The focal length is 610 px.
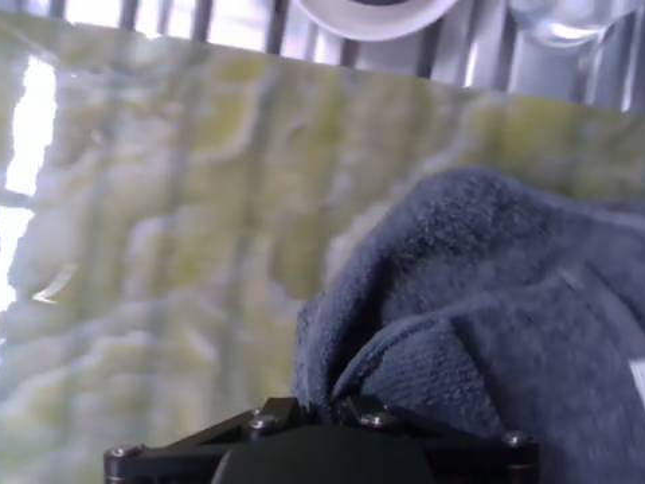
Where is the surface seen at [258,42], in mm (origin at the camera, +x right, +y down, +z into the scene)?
(-33, -105, 319)

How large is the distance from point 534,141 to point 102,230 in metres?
0.229

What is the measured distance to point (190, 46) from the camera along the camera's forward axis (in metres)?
0.321

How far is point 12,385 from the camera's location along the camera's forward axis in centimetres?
32.8

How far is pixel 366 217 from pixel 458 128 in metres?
0.066

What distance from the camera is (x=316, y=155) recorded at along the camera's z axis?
315 mm

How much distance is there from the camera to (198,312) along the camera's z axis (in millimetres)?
320

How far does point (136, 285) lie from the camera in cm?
32.3

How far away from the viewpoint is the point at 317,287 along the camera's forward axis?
1.032ft

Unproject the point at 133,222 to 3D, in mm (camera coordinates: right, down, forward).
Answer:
(-100, -10, 323)

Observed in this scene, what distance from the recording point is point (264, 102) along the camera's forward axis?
318 millimetres

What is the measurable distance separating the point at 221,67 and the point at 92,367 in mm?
172

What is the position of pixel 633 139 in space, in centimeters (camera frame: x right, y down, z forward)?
(15.6, -5.2, 30.3)

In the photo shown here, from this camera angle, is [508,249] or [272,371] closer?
[508,249]

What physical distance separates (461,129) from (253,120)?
0.108 metres

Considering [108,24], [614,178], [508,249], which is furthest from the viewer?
[108,24]

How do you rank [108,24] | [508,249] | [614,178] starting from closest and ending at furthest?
[508,249] → [614,178] → [108,24]

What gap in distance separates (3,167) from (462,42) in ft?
0.825

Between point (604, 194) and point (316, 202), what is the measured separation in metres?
0.145

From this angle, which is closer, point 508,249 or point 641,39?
point 508,249

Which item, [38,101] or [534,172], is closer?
[534,172]

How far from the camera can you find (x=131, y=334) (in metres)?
0.323

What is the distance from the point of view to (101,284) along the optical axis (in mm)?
324
